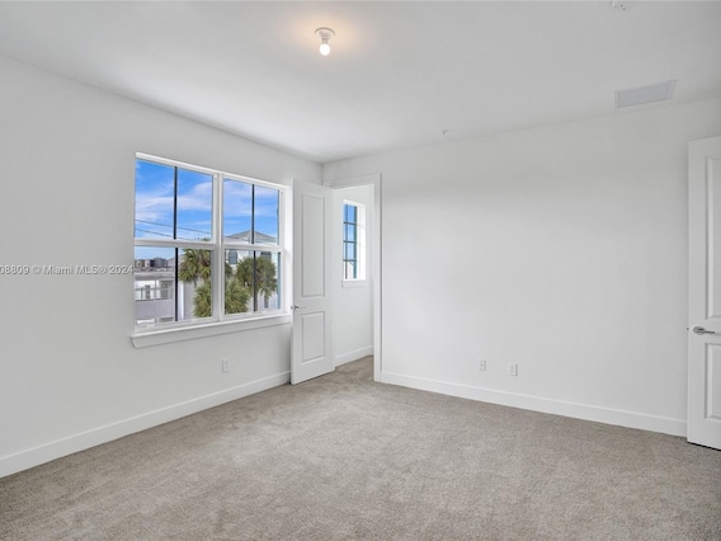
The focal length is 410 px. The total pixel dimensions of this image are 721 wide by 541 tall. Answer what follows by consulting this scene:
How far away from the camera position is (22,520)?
2214 millimetres

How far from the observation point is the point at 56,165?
290cm

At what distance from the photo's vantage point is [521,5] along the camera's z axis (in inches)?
80.0

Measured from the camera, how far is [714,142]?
9.43 ft

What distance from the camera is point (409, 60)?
102 inches

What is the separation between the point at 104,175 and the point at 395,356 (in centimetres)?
327

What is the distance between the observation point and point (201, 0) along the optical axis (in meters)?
2.05

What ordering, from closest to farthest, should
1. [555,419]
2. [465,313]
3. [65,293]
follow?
[65,293] < [555,419] < [465,313]

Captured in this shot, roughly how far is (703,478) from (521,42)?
292 centimetres

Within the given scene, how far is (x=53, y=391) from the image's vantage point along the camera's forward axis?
9.44ft

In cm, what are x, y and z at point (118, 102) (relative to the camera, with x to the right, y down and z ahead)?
(-186, -130, 322)

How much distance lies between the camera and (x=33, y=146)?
2.79 m

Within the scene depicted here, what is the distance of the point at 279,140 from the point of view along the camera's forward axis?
14.1ft

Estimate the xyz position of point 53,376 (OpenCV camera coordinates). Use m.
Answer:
(-2.09, 0.72, 2.88)

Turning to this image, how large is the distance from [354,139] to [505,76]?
5.89ft

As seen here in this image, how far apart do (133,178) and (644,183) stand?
4178 millimetres

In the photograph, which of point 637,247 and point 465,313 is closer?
point 637,247

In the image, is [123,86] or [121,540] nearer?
[121,540]

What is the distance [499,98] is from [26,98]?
3309 millimetres

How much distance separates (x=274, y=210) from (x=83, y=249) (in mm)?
2094

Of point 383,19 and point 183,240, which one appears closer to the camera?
point 383,19

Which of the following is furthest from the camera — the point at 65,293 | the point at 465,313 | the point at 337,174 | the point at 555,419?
the point at 337,174

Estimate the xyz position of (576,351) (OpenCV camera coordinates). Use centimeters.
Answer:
(196, 73, 360)
